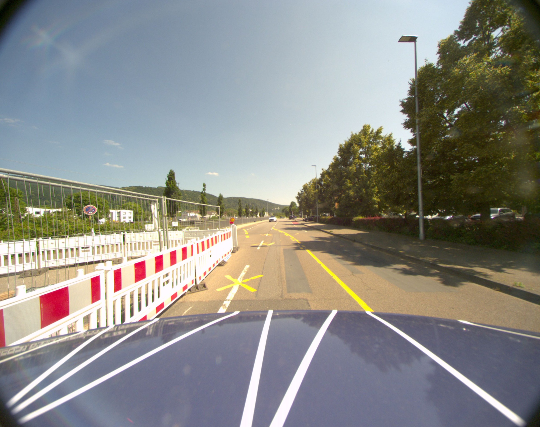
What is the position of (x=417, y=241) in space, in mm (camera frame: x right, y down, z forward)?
(7541, 1337, 9788)

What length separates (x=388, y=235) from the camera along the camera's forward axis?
12.3m

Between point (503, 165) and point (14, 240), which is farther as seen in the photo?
point (14, 240)

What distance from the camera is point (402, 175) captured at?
426 inches

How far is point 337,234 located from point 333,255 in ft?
25.2

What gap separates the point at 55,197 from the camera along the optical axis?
1.97 meters

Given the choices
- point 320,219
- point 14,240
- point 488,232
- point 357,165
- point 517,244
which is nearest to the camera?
point 517,244

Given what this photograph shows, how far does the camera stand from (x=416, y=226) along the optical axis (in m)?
9.99

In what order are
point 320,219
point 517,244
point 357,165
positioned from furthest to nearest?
point 320,219 > point 357,165 > point 517,244

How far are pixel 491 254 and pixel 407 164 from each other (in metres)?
5.91

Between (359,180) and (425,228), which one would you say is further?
(359,180)

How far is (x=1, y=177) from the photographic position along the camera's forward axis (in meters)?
59.4

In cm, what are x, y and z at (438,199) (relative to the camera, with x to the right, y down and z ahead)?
(855, -80, 970)

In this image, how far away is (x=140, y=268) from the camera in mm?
2576

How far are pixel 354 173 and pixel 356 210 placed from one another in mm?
4343

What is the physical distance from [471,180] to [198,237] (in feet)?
34.8

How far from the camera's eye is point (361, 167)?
20782 millimetres

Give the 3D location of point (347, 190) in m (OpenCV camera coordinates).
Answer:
(8.10, -2.70, 20.20)

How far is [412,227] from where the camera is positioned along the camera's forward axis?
33.9 ft

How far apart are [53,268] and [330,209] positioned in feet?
102

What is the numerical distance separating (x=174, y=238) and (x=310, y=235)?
10.1 meters

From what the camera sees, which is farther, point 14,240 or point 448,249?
point 14,240

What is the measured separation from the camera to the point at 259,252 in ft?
28.6
